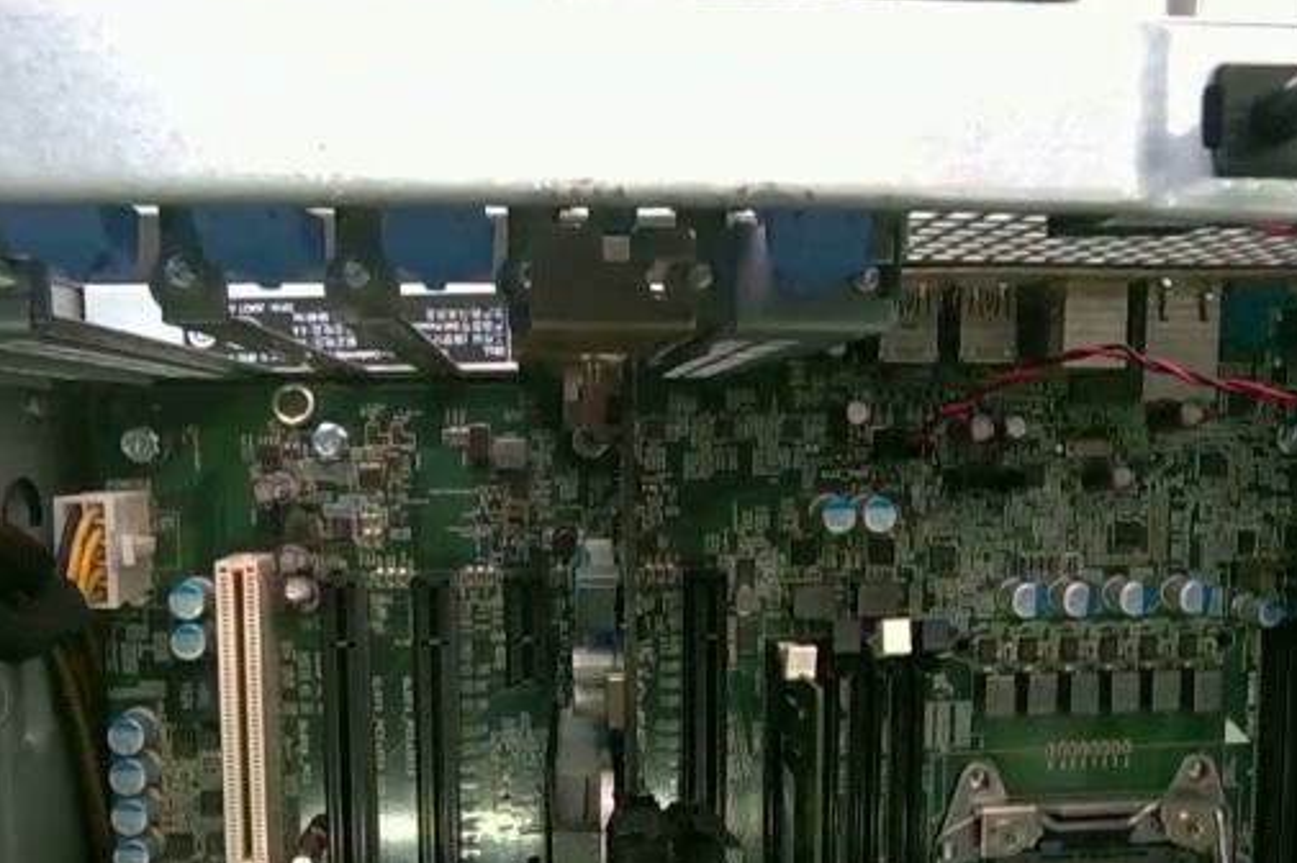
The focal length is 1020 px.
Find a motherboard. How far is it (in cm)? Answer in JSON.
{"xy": [925, 653], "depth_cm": 22.6}
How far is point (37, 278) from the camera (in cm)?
11.7
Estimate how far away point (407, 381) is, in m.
0.226
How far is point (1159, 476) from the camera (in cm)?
24.1
